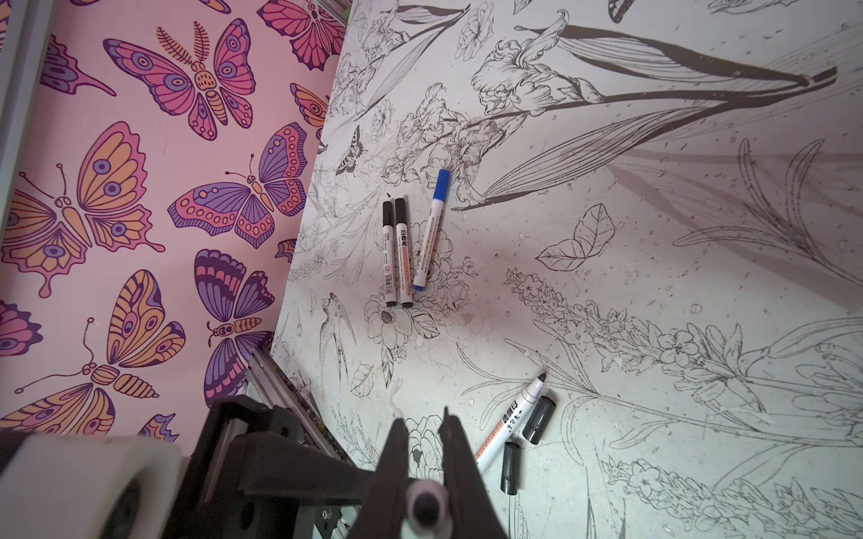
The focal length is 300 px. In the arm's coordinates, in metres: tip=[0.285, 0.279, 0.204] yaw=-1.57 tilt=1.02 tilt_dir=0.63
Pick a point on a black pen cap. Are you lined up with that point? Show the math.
Black pen cap: at (400, 201)
Going straight down, the gripper lands at: (595, 389)
Gap right in the picture ≈ -0.200 m
Gap up in the picture ≈ 0.210 m
Picture right, in the arm's axes = (cos(yaw), sin(yaw)) = (cos(-1.57), sin(-1.57)) = (0.001, -1.000)
Picture up, in the arm's axes = (-sin(yaw), cos(yaw)) = (1.000, 0.001)
Move = gap right × picture right + gap up × picture up = -0.200 × (0.001, -1.000) + 0.210 × (1.000, 0.001) = (0.210, 0.200) m
Target = tip + move = (0.285, 0.279) + (0.210, 0.200) = (0.495, 0.479) m
Distance to move = √(0.210² + 0.200²) = 0.290 m
Lined up (within 0.02 m)? 0.290 ≥ 0.02, so no
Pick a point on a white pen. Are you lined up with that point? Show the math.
White pen: at (442, 186)
Going straight down, the gripper lands at: (595, 389)
Gap right in the picture ≈ -0.128 m
Gap up in the picture ≈ 0.203 m
Picture right, in the arm's axes = (cos(yaw), sin(yaw)) = (cos(-1.57), sin(-1.57)) = (0.001, -1.000)
Picture up, in the arm's axes = (-sin(yaw), cos(yaw)) = (1.000, 0.001)
Move = gap right × picture right + gap up × picture up = -0.128 × (0.001, -1.000) + 0.203 × (1.000, 0.001) = (0.203, 0.128) m
Target = tip + move = (0.285, 0.279) + (0.203, 0.128) = (0.488, 0.407) m
Distance to move = √(0.203² + 0.128²) = 0.240 m
Lined up (within 0.02 m)? 0.240 ≥ 0.02, so no
